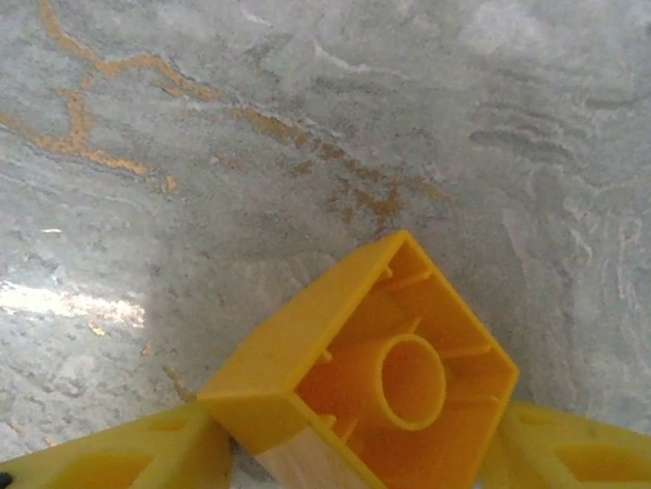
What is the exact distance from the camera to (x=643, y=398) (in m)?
0.09

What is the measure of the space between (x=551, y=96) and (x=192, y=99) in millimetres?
57

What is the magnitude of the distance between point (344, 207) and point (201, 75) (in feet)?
0.10

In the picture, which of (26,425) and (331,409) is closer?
(331,409)

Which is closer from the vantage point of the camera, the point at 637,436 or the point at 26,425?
the point at 637,436

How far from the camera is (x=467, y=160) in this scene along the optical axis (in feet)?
0.27

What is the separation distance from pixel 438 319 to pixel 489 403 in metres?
0.02

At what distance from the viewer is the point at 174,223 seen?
0.281 feet

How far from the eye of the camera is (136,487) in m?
0.06

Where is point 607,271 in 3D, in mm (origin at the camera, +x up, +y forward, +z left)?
(-5, 85, -49)

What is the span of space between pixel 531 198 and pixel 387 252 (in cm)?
2.8

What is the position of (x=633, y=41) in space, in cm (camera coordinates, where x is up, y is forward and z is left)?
(3.1, 7.4, -4.8)

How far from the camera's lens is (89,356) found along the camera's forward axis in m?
0.09

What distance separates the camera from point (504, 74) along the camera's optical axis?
0.08 metres

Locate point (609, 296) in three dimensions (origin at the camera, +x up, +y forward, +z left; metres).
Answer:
(-0.009, 0.086, -0.050)

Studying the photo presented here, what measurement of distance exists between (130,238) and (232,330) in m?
0.02

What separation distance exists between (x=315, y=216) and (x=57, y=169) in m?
0.04

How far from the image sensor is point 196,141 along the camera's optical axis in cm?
8.2

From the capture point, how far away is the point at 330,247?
0.09 m

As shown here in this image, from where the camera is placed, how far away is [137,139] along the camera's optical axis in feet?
0.27
